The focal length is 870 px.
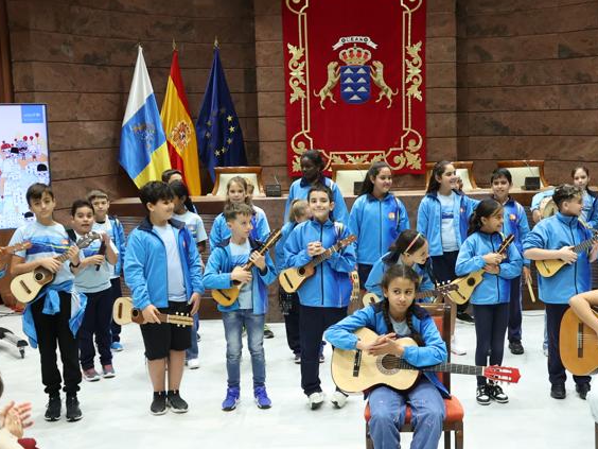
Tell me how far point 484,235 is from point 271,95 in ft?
17.5

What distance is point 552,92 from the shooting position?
10.1 m

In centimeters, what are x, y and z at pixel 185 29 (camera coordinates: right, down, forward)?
(-134, -232, 1041)

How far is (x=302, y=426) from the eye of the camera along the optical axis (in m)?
5.31

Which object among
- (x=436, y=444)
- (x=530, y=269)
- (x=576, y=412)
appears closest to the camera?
(x=436, y=444)

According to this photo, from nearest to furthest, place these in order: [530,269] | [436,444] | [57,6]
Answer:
[436,444]
[530,269]
[57,6]

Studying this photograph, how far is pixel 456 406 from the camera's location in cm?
414

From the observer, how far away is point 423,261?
17.2 ft

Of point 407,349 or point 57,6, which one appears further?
point 57,6

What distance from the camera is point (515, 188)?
880 cm

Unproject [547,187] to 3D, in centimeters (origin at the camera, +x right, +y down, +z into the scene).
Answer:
(250, -37, 857)

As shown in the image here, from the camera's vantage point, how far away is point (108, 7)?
9640 millimetres

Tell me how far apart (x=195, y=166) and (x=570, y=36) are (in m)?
4.59

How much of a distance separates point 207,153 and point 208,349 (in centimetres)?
359

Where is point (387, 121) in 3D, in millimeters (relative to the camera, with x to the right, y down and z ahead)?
(1085, -1253, 10532)

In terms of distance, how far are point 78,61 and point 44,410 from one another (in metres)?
4.67

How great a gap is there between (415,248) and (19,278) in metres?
2.42

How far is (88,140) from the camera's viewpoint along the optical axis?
9.49m

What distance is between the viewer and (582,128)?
9785 mm

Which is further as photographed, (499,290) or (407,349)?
(499,290)

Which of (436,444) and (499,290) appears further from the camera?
(499,290)

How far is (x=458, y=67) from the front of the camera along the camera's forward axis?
1074 cm

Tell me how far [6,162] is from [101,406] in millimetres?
2504
